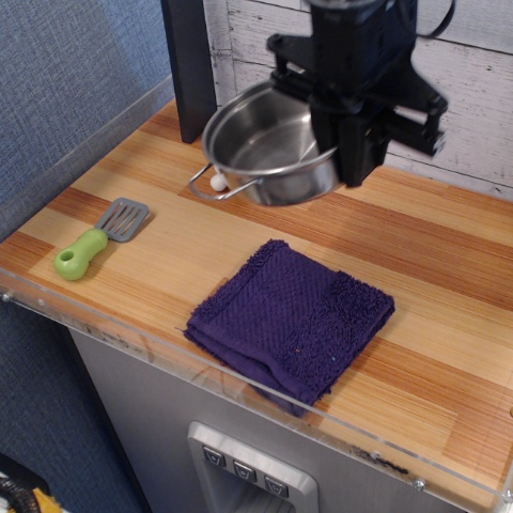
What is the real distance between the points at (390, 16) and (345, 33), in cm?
2.4
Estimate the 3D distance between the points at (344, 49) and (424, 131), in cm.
5.3
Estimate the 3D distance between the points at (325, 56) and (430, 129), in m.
0.06
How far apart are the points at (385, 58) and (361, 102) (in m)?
0.03
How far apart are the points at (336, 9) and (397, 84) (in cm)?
5.0
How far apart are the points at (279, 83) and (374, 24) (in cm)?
8.0
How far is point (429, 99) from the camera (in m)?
0.29
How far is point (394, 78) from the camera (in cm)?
30.4
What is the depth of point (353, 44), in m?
0.28
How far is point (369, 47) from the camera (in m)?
0.29
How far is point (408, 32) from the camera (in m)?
0.31
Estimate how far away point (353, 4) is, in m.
0.27
